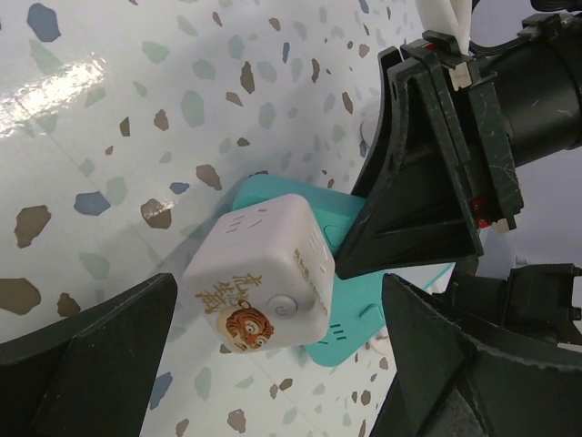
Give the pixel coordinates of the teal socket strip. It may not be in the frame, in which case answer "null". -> column 350, row 330
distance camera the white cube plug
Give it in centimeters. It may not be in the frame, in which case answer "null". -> About 14.9 cm
